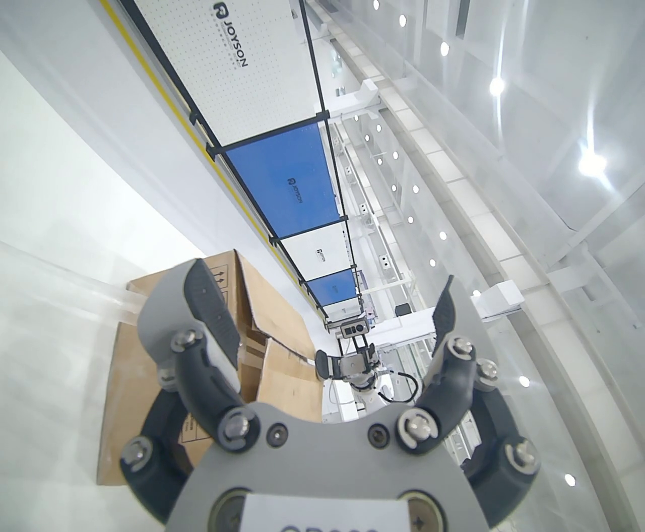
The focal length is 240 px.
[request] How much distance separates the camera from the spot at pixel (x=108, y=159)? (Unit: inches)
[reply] about 42.0 in
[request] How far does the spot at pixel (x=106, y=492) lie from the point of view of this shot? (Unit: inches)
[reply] about 8.6 in
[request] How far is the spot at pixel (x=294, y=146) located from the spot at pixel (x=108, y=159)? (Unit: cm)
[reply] about 163.1 cm
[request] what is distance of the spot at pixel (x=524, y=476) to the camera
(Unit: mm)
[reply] about 54 mm
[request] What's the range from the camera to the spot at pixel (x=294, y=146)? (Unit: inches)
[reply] about 93.5 in
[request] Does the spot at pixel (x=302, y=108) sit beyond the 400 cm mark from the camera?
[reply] nope
